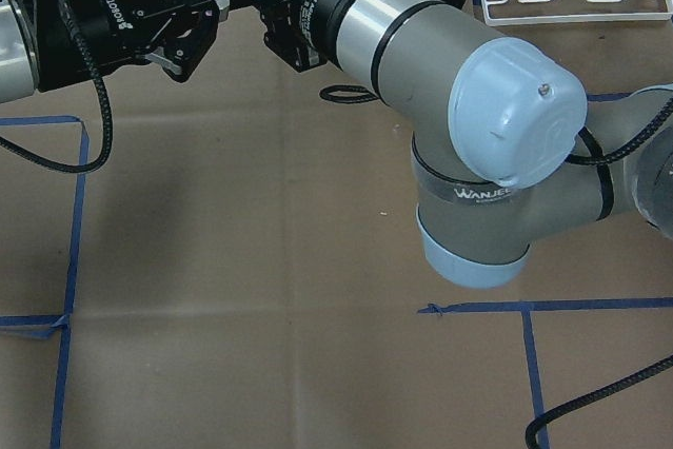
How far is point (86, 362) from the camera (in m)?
0.777
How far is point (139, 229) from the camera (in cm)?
83.4
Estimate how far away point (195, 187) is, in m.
0.850
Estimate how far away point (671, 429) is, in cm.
72.1
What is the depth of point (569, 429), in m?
0.723
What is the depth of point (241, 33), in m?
0.935
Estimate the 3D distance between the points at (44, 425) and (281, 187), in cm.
35.1
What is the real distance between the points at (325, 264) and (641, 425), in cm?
34.7
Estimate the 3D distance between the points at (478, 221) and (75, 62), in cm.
29.3
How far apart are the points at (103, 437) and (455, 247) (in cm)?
45.3
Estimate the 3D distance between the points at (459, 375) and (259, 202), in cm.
27.8
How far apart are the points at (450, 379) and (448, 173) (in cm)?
38.2
